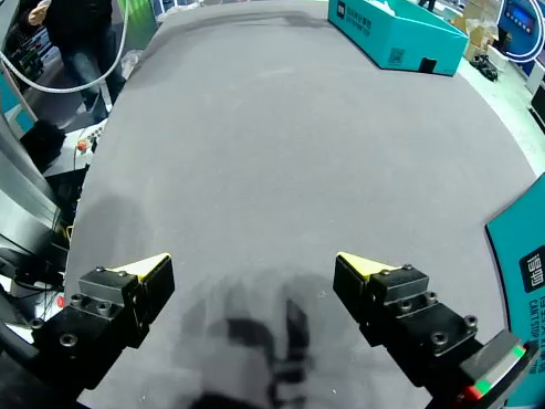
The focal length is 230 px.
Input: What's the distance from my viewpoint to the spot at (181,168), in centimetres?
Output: 30.0 cm.
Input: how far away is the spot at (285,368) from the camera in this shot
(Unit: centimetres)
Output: 19.0 cm.
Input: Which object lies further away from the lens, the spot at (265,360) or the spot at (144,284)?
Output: The spot at (265,360).
